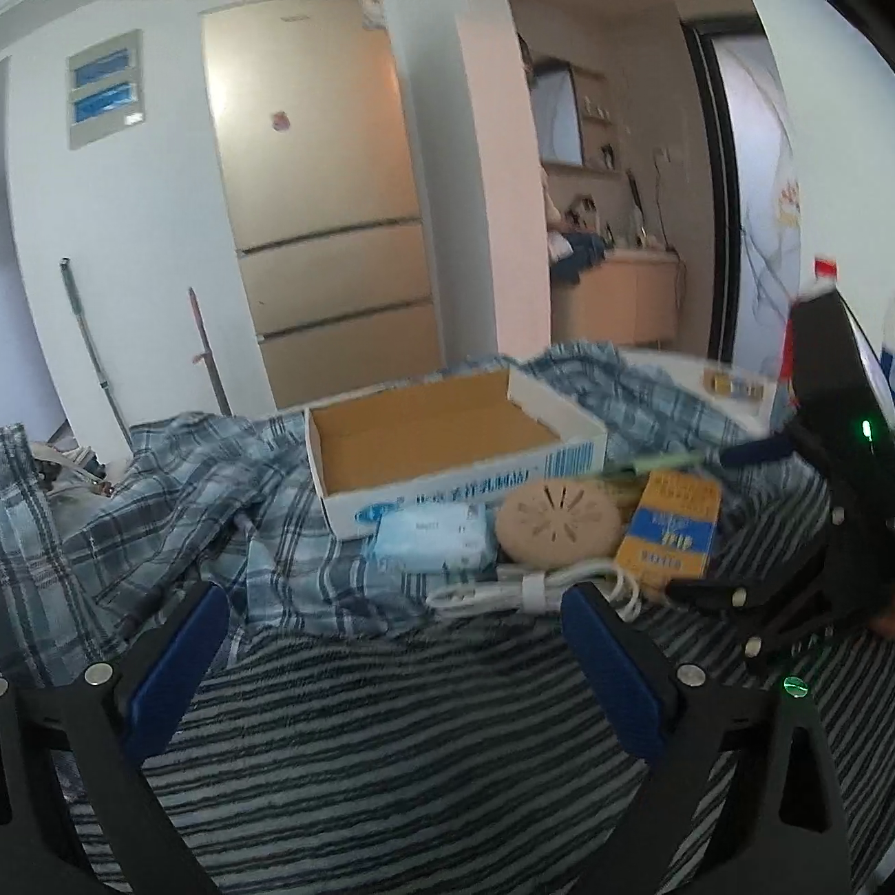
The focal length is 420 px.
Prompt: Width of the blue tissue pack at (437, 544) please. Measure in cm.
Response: Probably around 4.7 cm.

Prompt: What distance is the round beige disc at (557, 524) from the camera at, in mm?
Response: The depth is 245 mm.

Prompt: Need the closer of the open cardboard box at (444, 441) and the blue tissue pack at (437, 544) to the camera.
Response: That's the blue tissue pack.

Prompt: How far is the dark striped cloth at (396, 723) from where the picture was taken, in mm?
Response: Estimated at 152 mm.

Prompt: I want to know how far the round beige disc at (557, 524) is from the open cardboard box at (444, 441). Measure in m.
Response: ~0.195 m

